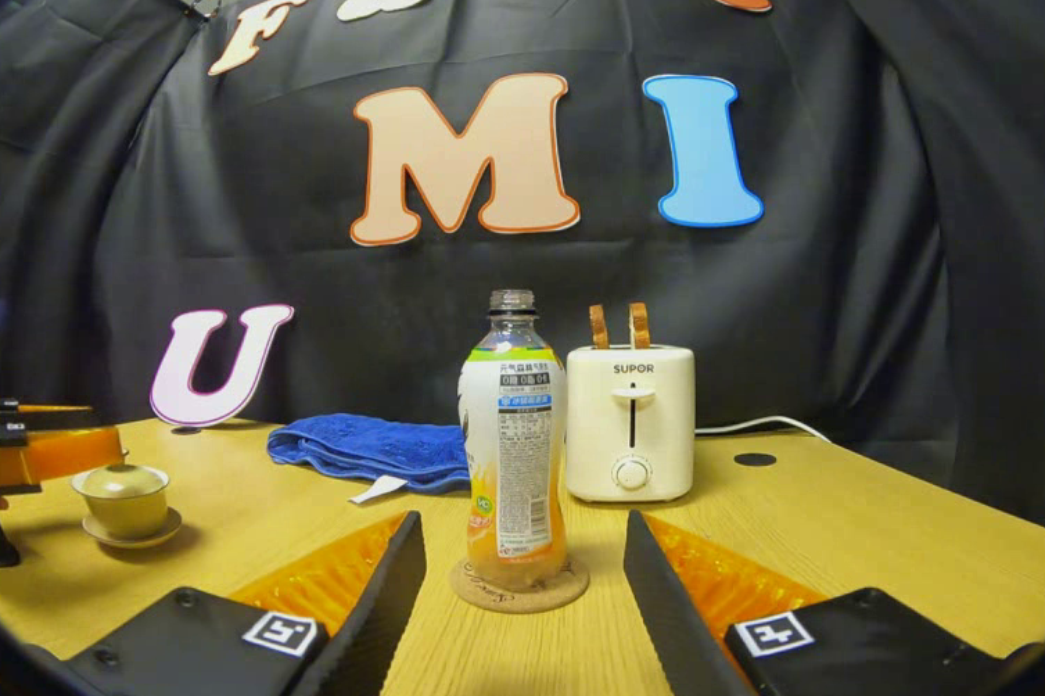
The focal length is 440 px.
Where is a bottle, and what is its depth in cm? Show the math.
Position in the image: (512, 375)
Opposite edges: (465, 440), (563, 439)
Apparent size = √((563 − 465)² + (440 − 439)²) = 98 px
Actual size ≈ 5.8 cm
Distance from the camera = focal length × actual size ÷ apparent size = 440 × 5.8 ÷ 98 = 26.0 cm
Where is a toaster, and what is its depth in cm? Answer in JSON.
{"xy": [628, 384], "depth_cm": 40.6}
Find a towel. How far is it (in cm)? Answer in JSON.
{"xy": [358, 447], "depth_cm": 53.2}
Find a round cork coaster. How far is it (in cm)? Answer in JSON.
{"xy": [555, 592], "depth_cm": 25.4}
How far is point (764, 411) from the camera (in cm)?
65.9
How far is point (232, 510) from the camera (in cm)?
35.0
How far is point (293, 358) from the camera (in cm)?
80.1
